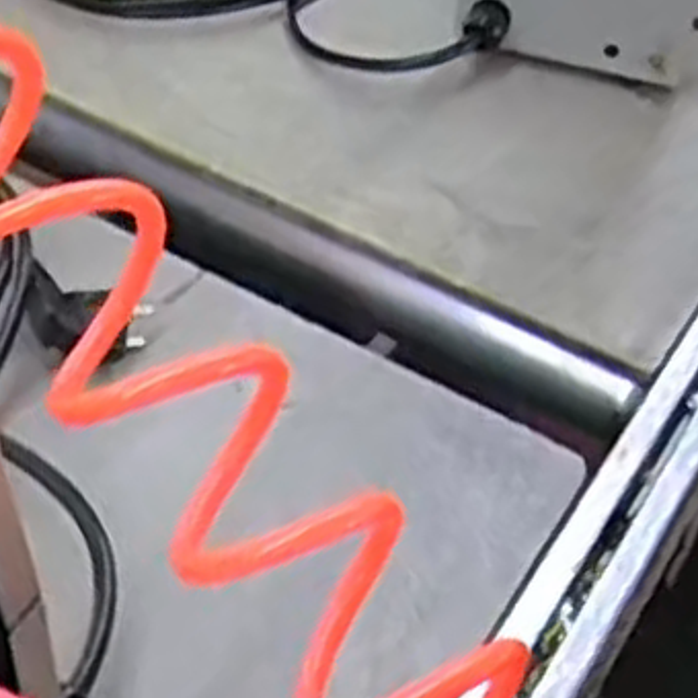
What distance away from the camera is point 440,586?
57.8 cm

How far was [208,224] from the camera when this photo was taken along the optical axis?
2.530ft

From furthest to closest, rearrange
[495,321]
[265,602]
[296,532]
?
[495,321] → [265,602] → [296,532]

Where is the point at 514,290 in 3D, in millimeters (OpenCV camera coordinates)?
(90, -32, 705)

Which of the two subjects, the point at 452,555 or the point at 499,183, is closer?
the point at 452,555

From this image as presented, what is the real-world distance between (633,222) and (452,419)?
0.613ft

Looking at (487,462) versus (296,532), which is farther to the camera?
(487,462)

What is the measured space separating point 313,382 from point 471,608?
0.462 feet

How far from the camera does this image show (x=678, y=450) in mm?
641

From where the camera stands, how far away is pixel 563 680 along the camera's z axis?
21.59 inches

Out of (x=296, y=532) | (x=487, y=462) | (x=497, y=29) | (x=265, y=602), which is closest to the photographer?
(x=296, y=532)

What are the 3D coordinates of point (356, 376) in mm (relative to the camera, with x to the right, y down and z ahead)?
(4, 14, 660)

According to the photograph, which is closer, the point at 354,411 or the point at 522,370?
the point at 354,411

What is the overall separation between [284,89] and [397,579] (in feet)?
1.189

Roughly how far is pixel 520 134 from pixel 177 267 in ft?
0.755

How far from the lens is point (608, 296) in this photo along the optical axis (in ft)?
2.296

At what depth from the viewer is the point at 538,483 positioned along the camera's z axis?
61.8cm

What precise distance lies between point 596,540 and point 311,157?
0.999 feet

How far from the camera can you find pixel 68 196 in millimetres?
373

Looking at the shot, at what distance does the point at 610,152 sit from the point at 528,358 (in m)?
0.162

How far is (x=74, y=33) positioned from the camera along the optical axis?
0.855 meters

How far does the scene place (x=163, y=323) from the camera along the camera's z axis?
2.206 ft

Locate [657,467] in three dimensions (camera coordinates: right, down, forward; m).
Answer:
(0.150, 0.057, 0.634)
